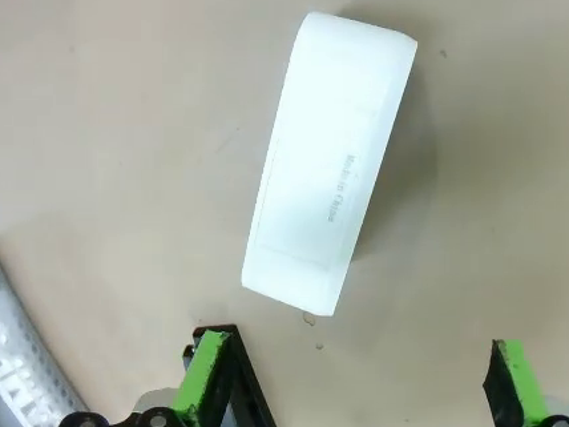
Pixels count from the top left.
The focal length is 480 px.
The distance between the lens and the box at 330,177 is 8 inches.
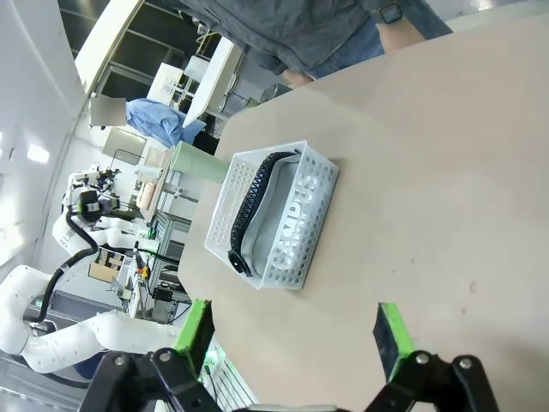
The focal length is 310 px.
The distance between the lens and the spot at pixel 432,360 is 4 inches.
